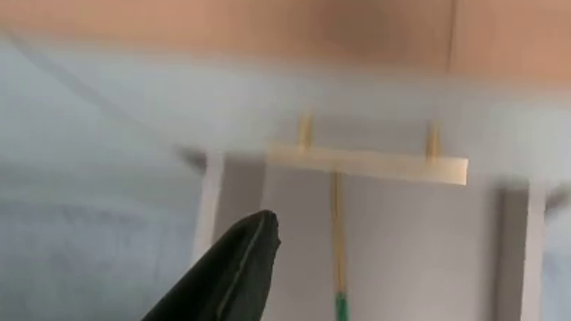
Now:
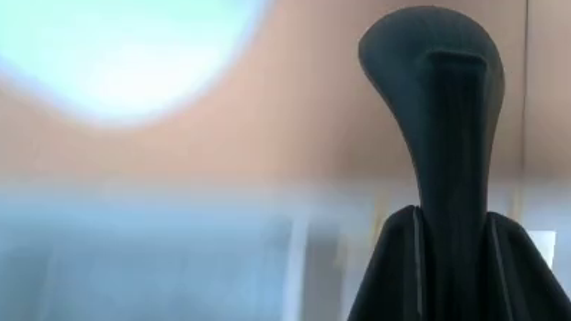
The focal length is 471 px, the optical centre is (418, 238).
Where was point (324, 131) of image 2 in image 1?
[268, 34]
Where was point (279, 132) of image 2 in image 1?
[220, 29]
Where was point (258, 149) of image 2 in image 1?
[197, 43]
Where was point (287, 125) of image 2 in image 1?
[230, 23]
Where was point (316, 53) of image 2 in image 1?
out of view
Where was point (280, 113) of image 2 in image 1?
[223, 12]
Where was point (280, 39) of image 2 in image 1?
out of view
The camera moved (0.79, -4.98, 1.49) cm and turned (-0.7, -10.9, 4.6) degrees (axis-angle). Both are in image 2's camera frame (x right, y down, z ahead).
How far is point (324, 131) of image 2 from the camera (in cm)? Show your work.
Same point in image 1: (268, 34)
Lens distortion: small
Corrected for the turn = (268, 34) rotated by (0.7, 10.9, -4.6) degrees = (346, 45)
Parallax in y = 45 - 131 = -86 px
Pixels from centre = 45 - 238 = -193 px
Depth = (focal length * move down - pixels from centre * move ahead) / parallax = (471 * (-4.98) - (-193) * 1.49) / (-86) = (-2345.58 - (-287.57)) / (-86) = -2058.01 / (-86) = 23.9 cm
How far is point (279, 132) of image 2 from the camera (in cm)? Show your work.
Same point in image 1: (220, 29)
Lens distortion: small
Corrected for the turn = (220, 29) rotated by (0.7, 10.9, -4.6) degrees = (303, 47)
Parallax in y = 47 - 132 = -85 px
Pixels from centre = 47 - 238 = -191 px
Depth = (focal length * move down - pixels from centre * move ahead) / parallax = (471 * (-4.98) - (-191) * 1.49) / (-85) = (-2345.58 - (-284.59)) / (-85) = -2060.99 / (-85) = 24.2 cm
